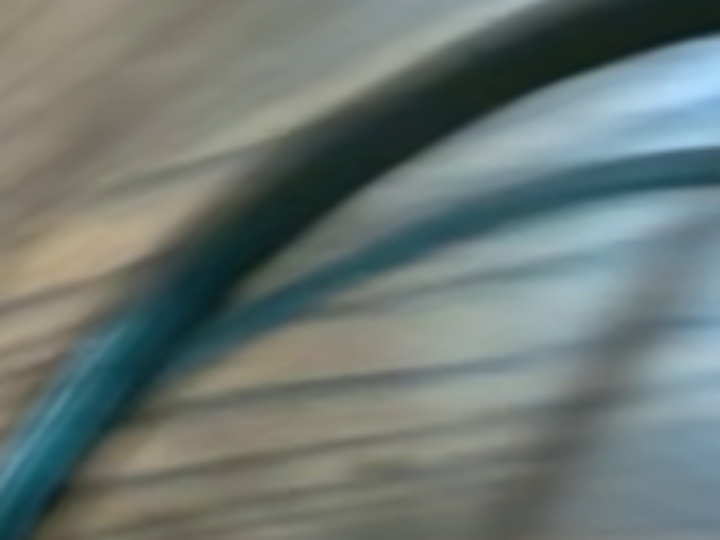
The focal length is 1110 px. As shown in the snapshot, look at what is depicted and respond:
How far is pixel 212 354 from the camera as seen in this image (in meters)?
0.165

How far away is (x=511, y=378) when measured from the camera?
14.6cm

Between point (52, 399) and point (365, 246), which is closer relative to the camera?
point (365, 246)

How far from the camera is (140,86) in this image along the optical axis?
170 mm

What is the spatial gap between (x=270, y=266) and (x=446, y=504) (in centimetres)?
4.0

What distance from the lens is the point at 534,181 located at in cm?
14.4

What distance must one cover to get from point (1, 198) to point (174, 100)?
1.54 inches

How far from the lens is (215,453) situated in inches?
6.49

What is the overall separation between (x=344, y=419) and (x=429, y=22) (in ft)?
0.176

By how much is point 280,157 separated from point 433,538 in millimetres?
56

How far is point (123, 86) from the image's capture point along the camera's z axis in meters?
0.171

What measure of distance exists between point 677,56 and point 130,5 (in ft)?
0.259

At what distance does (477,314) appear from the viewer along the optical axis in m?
0.147

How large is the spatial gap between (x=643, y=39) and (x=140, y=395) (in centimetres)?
8.5

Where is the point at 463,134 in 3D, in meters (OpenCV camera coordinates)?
(0.012, -0.017, 0.148)

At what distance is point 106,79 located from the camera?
17.3 centimetres

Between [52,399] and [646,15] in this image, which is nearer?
[646,15]

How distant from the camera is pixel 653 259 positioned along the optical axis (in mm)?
139

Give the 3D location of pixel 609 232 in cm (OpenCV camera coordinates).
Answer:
(2.8, -0.4, 14.1)

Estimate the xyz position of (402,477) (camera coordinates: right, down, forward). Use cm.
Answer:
(0.5, 2.7, 15.2)
